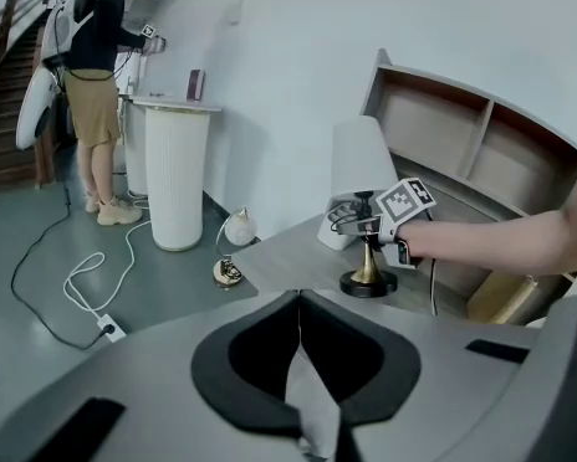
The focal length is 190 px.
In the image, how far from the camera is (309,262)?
51.6 cm

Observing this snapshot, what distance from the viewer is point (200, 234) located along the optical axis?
1070mm

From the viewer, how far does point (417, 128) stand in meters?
0.454

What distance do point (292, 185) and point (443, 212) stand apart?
60.2 cm

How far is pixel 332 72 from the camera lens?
0.539m

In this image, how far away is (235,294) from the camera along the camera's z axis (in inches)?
34.43

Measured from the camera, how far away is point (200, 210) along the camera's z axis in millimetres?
994

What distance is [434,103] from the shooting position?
39.1 centimetres

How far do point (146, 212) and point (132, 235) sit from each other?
0.243 metres

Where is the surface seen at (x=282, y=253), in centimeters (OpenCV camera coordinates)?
(-1.5, 6.4, 51.9)

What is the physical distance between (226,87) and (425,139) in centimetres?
109.3

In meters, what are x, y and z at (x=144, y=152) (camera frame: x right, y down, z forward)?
(-1.017, -0.522, 1.058)

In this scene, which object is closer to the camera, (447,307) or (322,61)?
(447,307)

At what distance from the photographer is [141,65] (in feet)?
6.041

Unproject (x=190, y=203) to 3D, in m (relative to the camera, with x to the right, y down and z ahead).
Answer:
(-0.490, -0.131, 0.875)

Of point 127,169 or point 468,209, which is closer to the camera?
point 468,209

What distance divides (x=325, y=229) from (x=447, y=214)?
397mm

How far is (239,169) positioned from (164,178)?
42.9 cm

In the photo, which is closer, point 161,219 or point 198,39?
point 161,219

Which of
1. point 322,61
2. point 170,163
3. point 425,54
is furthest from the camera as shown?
point 170,163

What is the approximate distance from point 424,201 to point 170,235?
105.6 centimetres

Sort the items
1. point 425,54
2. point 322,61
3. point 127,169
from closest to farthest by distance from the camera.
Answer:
point 425,54
point 322,61
point 127,169

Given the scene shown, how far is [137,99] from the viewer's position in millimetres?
482
